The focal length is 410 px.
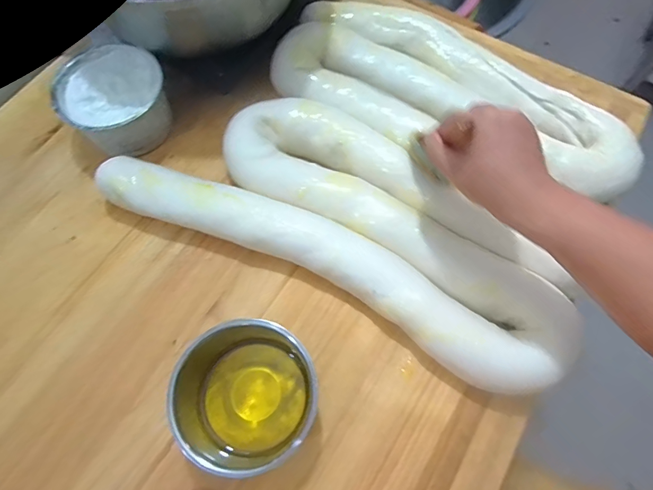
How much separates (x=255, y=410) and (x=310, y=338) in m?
0.096

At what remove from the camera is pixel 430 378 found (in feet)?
1.474

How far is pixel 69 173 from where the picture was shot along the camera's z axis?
0.534 metres

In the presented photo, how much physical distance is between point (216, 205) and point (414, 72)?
1.045ft

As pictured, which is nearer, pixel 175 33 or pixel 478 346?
pixel 478 346

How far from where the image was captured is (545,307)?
1.373 feet

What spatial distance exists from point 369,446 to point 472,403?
12.0 centimetres

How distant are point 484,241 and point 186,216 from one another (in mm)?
342

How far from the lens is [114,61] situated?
52.5 centimetres

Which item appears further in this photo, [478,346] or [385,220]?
[385,220]

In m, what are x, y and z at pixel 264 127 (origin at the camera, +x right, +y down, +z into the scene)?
(-0.076, -0.146, 0.502)

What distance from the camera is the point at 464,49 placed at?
21.97 inches

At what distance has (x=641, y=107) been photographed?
1.870ft

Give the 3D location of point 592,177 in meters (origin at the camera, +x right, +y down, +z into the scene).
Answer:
(0.309, -0.079, 0.473)

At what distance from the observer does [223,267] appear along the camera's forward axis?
495 millimetres

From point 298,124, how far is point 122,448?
0.412 meters

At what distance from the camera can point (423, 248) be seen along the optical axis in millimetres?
455

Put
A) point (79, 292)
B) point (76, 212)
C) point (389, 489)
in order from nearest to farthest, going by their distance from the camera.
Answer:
point (389, 489) < point (79, 292) < point (76, 212)

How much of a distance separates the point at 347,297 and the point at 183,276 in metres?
0.199

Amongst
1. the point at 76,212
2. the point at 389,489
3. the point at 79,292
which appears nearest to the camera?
the point at 389,489

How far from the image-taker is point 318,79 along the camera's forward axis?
0.541 m

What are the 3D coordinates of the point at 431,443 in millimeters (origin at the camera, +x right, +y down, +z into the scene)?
(110, 207, 425)

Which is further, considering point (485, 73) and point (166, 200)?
point (485, 73)
